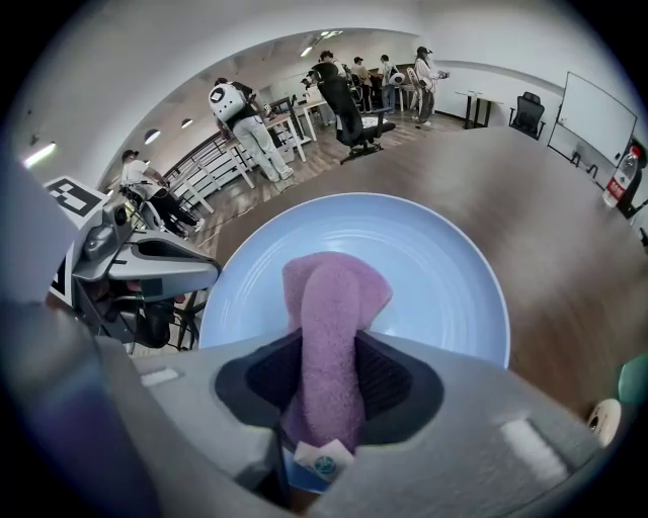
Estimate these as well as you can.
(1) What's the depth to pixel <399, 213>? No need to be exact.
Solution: 15 centimeters.
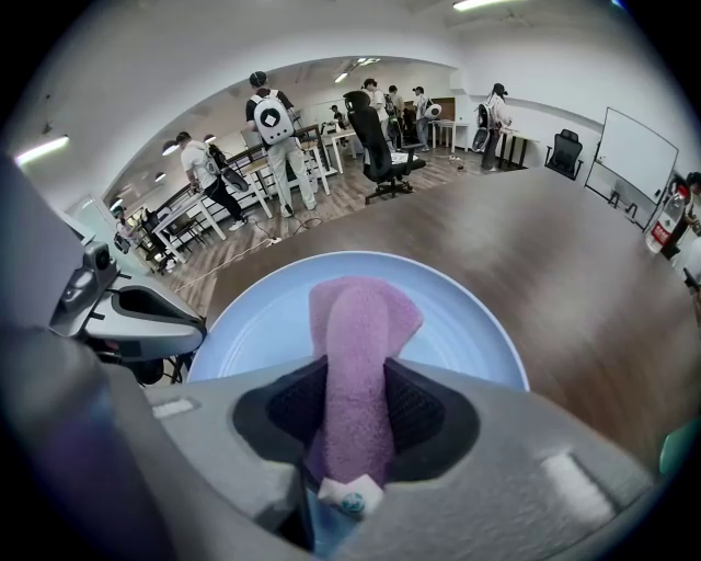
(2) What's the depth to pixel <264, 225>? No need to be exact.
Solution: 216 centimeters.
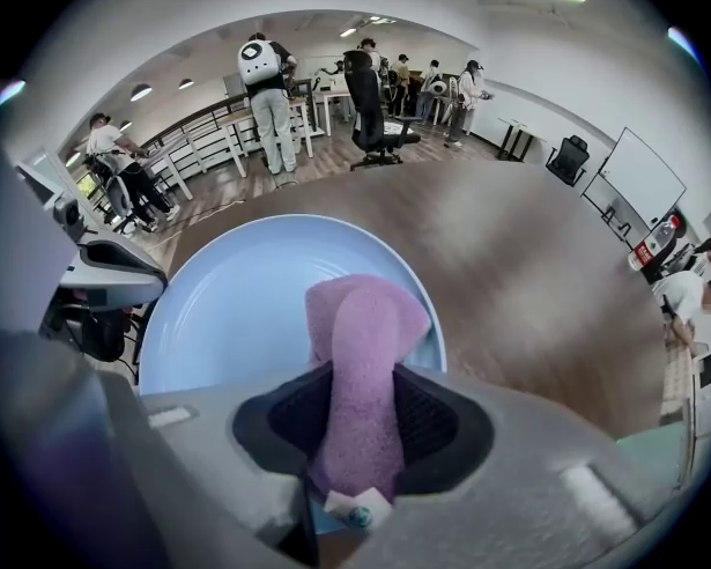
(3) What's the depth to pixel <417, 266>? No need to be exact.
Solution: 18 centimeters.
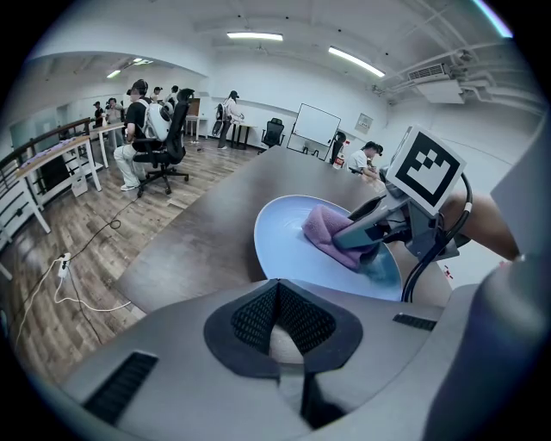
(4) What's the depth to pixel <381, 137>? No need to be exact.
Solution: 312 centimeters.
